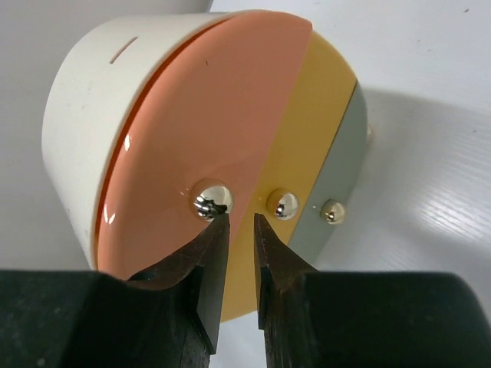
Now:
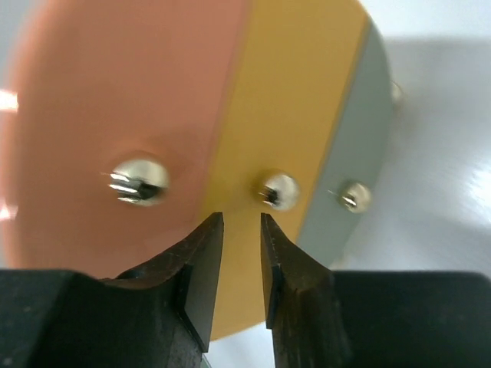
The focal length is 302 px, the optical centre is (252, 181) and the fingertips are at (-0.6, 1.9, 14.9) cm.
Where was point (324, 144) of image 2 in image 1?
[320, 169]
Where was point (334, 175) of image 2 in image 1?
[320, 194]
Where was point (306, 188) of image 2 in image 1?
[302, 204]
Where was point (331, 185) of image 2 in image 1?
[316, 202]
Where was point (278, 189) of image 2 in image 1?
[284, 203]
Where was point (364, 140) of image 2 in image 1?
[346, 168]
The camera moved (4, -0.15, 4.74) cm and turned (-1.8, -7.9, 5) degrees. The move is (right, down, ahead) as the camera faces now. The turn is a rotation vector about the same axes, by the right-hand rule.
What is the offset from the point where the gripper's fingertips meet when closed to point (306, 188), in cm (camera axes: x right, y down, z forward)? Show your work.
In image 1: (302, 204)
Lens distortion: small
With the camera's turn undone = (302, 204) rotated by (1.8, 7.9, -5) degrees = (347, 189)
Disparity in x = 347 − 306 = 41 px
Pixels from centre = 347 − 252 = 95 px
Depth = (focal length × move right − pixels from centre × move ahead) ÷ disparity = (302 × 4 − 95 × 4.74) ÷ 41 = (1208 − 450.3) ÷ 41 = 757.7 ÷ 41 = 18.5 cm
Right of the camera = (x − centre x) × depth ÷ focal length = (306 − 252) × 18.5 ÷ 302 = 3.3 cm
Down from the camera = (y − centre y) × depth ÷ focal length = (188 − 181) × 18.5 ÷ 302 = 0.4 cm
Offset = (right, down, depth) − fingertips = (3.3, 0.4, 18.5) − (-0.6, 1.9, 14.9) = (3.9, -1.5, 3.6) cm
Between the fingers? no
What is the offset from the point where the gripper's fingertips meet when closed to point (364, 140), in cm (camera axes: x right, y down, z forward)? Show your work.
In image 1: (346, 168)
Lens distortion: small
With the camera's turn undone = (346, 168) rotated by (1.8, 7.9, -5) degrees = (392, 147)
Disparity in x = 392 − 364 = 28 px
Pixels from centre = 392 − 252 = 140 px
Depth = (focal length × move right − pixels from centre × move ahead) ÷ disparity = (302 × 4 − 140 × 4.74) ÷ 28 = (1208 − 663.6) ÷ 28 = 544.4 ÷ 28 = 19.4 cm
Right of the camera = (x − centre x) × depth ÷ focal length = (364 − 252) × 19.4 ÷ 302 = 7.2 cm
Down from the camera = (y − centre y) × depth ÷ focal length = (140 − 181) × 19.4 ÷ 302 = -2.6 cm
Offset = (right, down, depth) − fingertips = (7.2, -2.6, 19.4) − (-0.6, 1.9, 14.9) = (7.8, -4.5, 4.5) cm
Between the fingers? no
